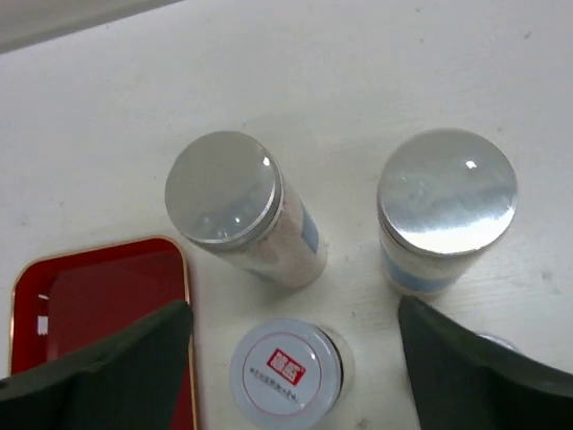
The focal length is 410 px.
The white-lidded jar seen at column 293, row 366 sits 0.085 m from the gripper's fingertips.
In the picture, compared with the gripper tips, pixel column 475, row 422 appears lower.
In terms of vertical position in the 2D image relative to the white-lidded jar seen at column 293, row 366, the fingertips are further up.
